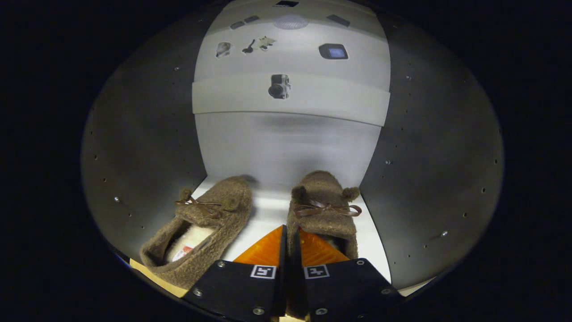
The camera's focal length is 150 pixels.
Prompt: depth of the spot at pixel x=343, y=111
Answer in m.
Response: 0.201 m.

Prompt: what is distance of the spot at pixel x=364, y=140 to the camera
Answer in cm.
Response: 22.7 cm.

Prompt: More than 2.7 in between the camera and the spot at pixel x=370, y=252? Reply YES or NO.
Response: YES.

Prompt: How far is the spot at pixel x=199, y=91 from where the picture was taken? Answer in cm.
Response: 18.9 cm.

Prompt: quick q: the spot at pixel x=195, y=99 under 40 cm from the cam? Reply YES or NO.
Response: YES.

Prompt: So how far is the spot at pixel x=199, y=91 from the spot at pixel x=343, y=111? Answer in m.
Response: 0.249 m.

